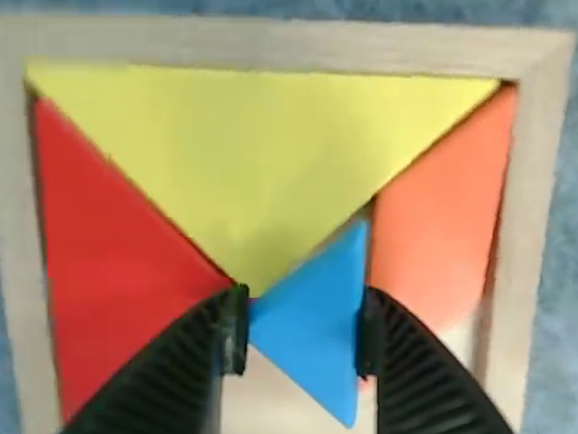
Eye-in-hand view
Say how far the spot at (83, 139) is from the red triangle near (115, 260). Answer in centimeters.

Straight line: 3 centimeters.

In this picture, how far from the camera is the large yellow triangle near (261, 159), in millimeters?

Roughly 119 millimeters.

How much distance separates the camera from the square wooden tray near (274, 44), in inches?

Estimated at 4 inches.

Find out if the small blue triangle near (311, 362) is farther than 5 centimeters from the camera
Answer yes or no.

yes

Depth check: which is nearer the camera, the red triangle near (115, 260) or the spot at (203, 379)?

Closer: the spot at (203, 379)

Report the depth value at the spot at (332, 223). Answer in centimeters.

It's about 12 centimeters away.

